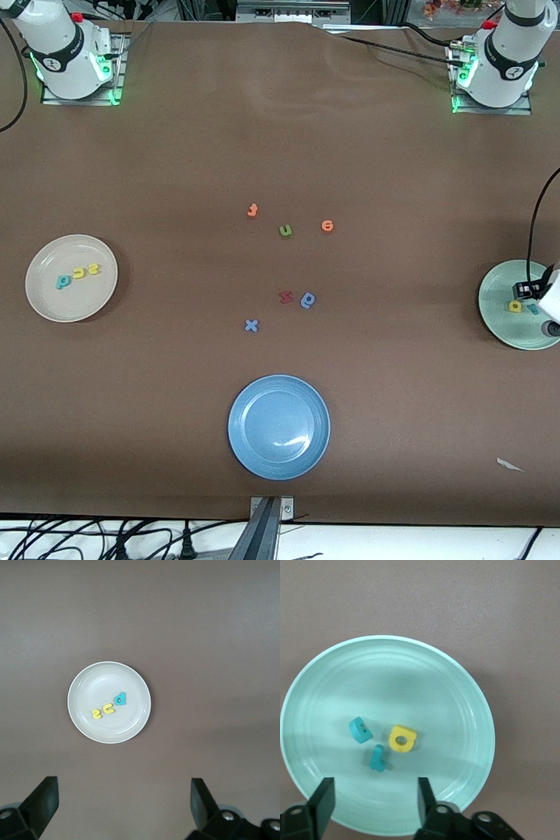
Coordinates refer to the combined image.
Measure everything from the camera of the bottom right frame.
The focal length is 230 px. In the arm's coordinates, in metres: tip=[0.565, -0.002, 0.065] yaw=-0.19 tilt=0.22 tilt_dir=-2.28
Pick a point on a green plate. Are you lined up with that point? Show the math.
Green plate: pixel (446, 676)
Spot straight below the gripper: (386, 745)
Gap right in the picture ≈ 0.055 m
Gap up in the picture ≈ 0.071 m
Picture right, in the arm's axes = (cos(yaw), sin(yaw)) = (cos(-0.19), sin(-0.19)) = (0.982, -0.189)
Picture up, in the arm's axes = (-sin(yaw), cos(yaw)) = (0.189, 0.982)
Move = gap right × picture right + gap up × picture up = 0.055 × (0.982, -0.189) + 0.071 × (0.189, 0.982) = (0.067, 0.059) m
New position = tip + move = (0.565, -0.002) + (0.067, 0.059) = (0.632, 0.057) m
Length of the move = √(0.067² + 0.059²) = 0.089 m
Lined up (within 0.02 m)? 0.089 ≥ 0.02, so no
